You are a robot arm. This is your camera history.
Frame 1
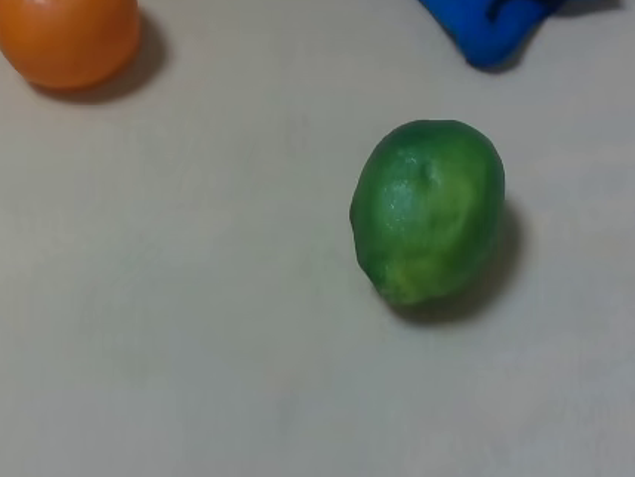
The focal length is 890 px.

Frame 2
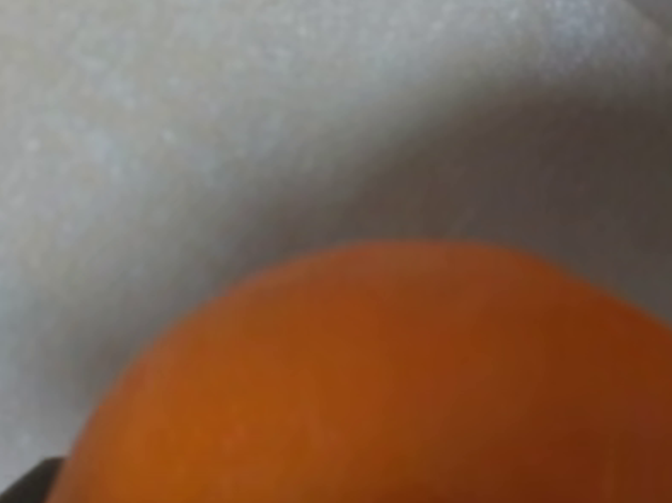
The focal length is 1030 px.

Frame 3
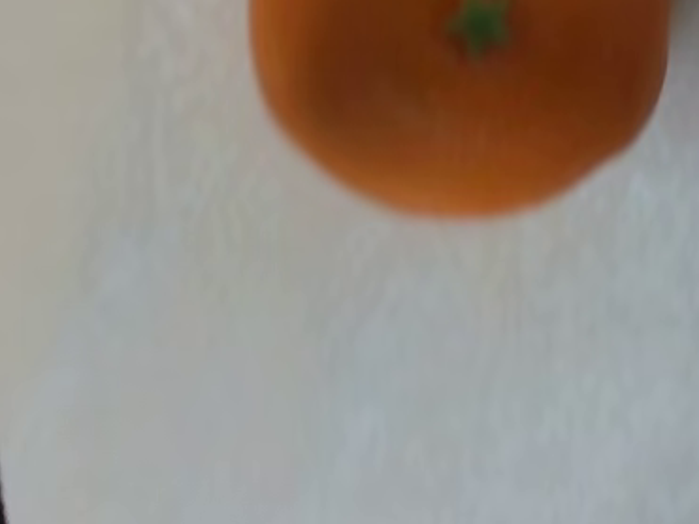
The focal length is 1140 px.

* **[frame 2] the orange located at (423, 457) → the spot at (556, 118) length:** 0.086 m
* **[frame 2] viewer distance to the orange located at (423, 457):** 0.072 m
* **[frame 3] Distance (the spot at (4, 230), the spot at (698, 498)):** 0.149 m
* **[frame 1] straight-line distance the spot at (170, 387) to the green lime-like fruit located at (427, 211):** 0.132 m
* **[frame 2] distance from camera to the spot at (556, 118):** 0.147 m
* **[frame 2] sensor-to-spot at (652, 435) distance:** 0.076 m
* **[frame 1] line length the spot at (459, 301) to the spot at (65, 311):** 0.178 m
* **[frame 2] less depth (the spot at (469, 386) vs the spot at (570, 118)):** the spot at (469, 386)
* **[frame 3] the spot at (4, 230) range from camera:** 0.222 m
